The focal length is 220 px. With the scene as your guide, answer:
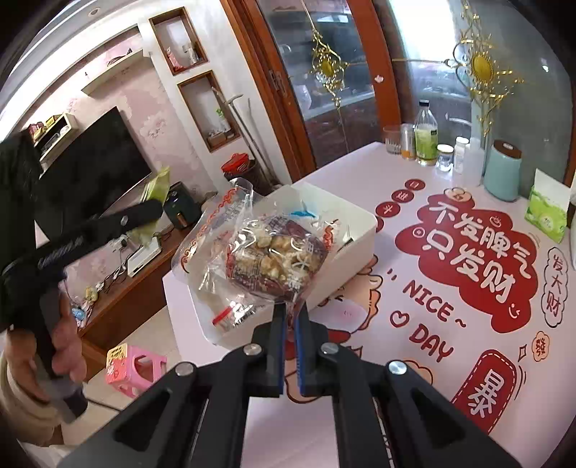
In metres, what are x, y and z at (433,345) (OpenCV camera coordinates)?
(0.204, 0.137, 0.239)

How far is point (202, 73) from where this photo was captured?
112.9cm

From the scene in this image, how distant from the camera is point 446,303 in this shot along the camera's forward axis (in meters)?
0.273

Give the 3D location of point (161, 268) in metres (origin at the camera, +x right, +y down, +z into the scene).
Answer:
(-0.898, 0.146, 1.366)

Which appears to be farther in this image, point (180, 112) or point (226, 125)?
point (226, 125)

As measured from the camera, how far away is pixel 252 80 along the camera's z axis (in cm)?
105.1

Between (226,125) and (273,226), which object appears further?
(226,125)

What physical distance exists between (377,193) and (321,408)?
47.8 cm

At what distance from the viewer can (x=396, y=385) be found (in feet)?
0.177

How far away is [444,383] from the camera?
0.640ft

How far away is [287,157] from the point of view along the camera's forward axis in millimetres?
1373

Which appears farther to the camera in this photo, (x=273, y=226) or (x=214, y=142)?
(x=214, y=142)

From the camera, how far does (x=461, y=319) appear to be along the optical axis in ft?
0.802

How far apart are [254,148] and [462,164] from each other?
52.59 inches

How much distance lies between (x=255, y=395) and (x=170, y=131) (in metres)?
1.752

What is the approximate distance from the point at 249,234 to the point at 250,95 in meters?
1.477

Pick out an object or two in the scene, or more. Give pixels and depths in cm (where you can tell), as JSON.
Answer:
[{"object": "tabletop", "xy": [414, 360], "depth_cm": 23.6}, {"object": "white bin", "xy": [355, 230], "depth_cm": 39.8}, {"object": "clear nut-snack bag", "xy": [266, 255]}]

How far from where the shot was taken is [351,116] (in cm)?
80.3
